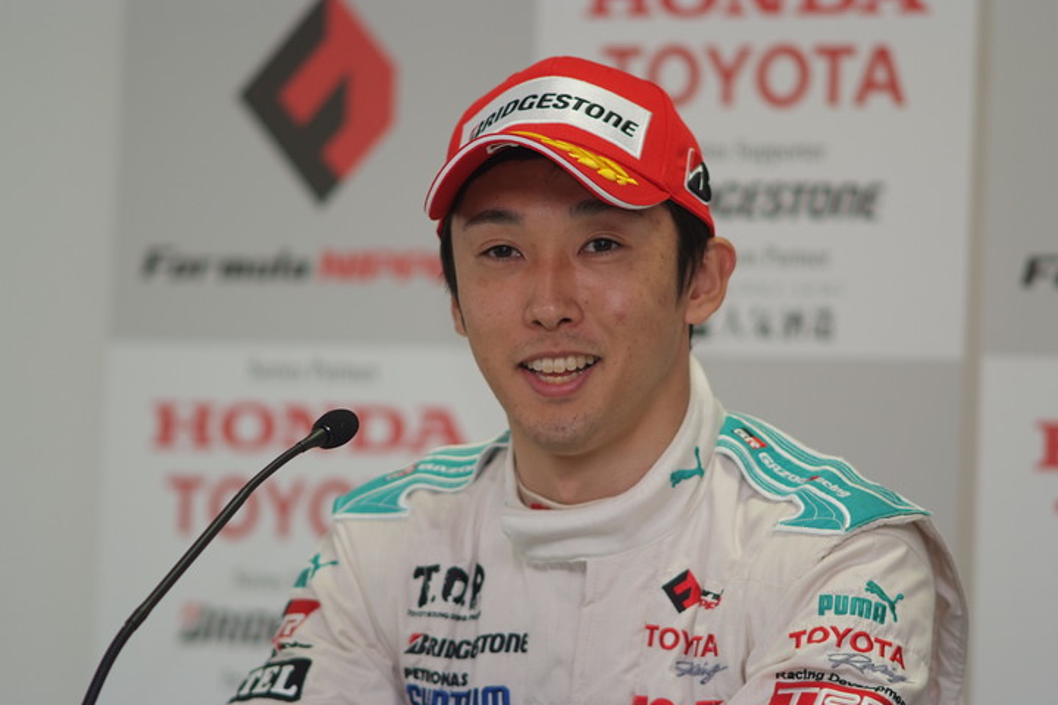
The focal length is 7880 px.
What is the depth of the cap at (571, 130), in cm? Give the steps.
Edges: (427, 190), (711, 195)
Physical size: about 17.6 cm
Size in pixels = sqrt((711 - 427)^2 + (195 - 190)^2) = 284 px
Distance from the camera = focal length * physical size / size in pixels = 7880 * 17.6 / 284 = 488.3 cm
